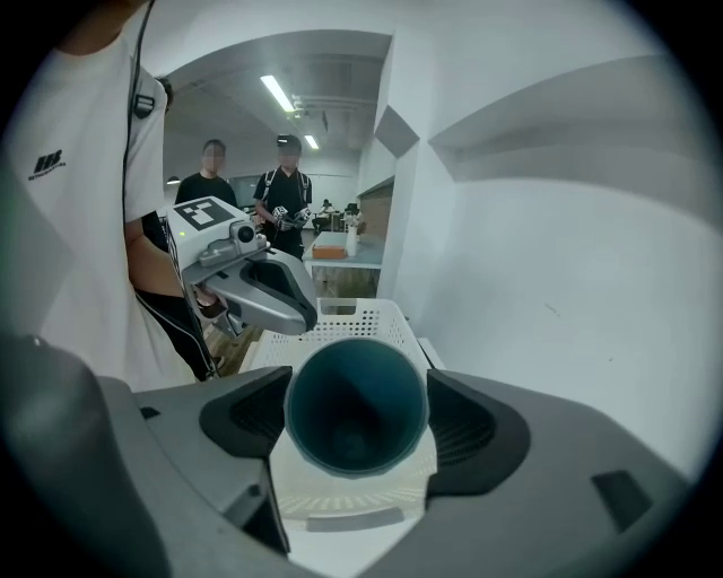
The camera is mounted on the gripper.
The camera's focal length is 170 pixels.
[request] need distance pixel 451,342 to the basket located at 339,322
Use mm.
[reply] approx 552 mm
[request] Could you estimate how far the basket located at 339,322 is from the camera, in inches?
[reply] 15.1 in from the camera.
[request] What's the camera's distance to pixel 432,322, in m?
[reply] Roughly 0.855 m from the viewpoint.
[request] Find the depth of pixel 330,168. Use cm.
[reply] Roughly 463.2 cm.
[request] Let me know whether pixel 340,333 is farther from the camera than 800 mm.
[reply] no
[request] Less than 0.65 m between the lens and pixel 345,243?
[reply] no
